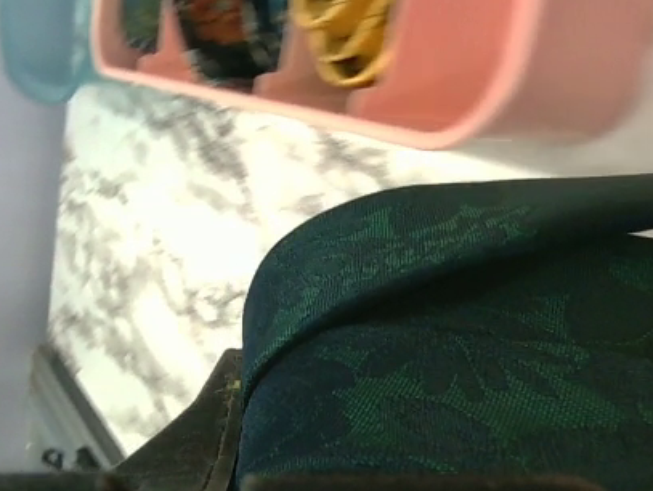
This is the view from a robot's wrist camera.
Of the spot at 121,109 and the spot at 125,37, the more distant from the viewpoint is the spot at 121,109.
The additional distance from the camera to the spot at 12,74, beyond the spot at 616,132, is 31.2 cm.
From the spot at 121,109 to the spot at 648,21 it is 45.3 cm.
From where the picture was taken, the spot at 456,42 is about 23.9 cm away.
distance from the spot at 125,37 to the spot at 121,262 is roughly 24.9 cm
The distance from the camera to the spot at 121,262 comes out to 56.5 cm.
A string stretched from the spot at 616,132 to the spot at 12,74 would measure 50.4 cm.
